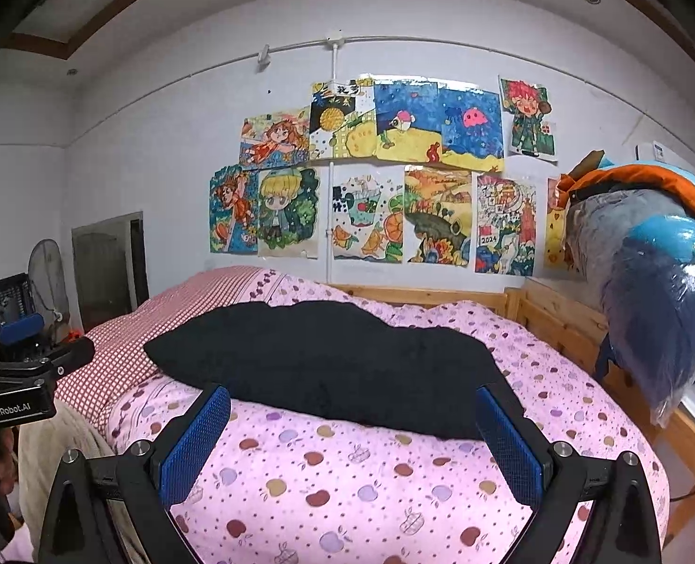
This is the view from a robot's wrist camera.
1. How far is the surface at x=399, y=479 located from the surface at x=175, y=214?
1377 millimeters
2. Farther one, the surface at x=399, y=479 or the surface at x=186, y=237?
The surface at x=186, y=237
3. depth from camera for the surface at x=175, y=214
1170 millimeters
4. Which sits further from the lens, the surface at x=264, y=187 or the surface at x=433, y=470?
The surface at x=264, y=187
